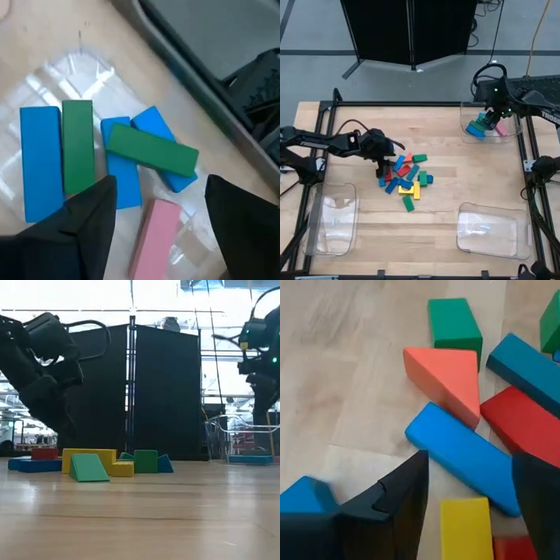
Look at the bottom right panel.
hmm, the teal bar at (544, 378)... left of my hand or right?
right
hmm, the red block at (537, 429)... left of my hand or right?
right
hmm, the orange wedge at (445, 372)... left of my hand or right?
left
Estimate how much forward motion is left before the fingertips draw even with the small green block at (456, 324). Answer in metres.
approximately 0.077 metres
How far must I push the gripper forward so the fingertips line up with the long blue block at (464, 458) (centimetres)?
approximately 2.3 centimetres
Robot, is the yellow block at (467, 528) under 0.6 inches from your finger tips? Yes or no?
no
